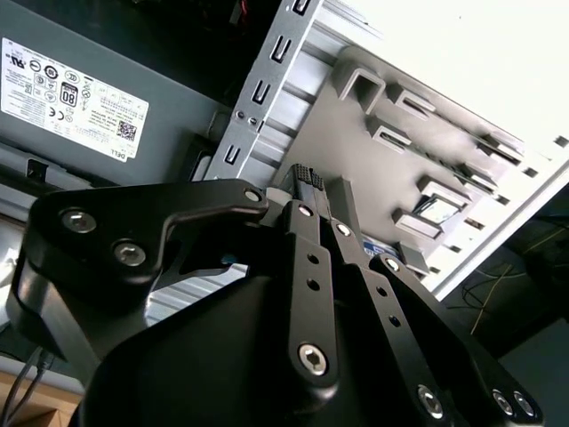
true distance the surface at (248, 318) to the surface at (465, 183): 13.4 inches
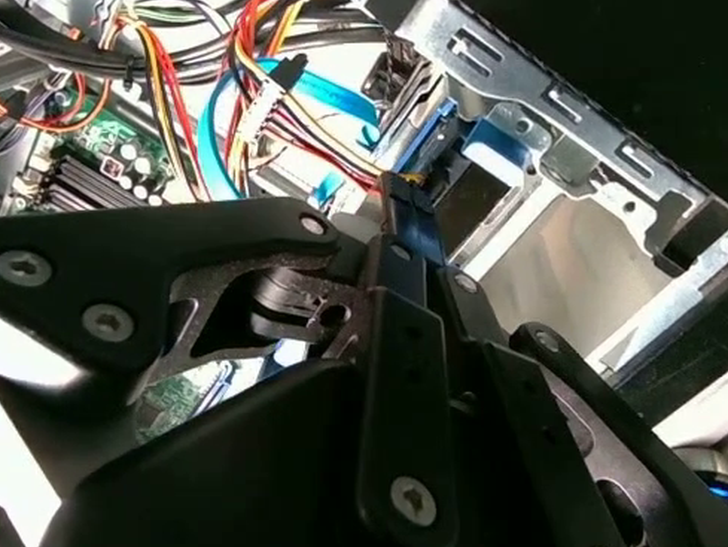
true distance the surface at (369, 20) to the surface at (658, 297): 5.6 inches
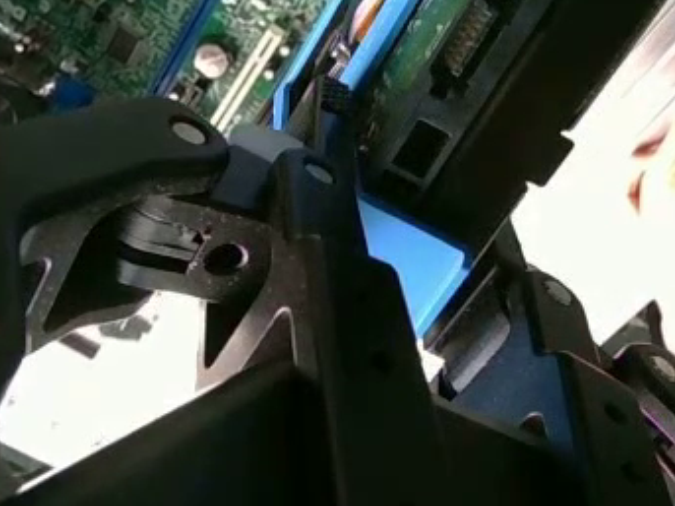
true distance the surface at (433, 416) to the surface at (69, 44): 17.0 inches
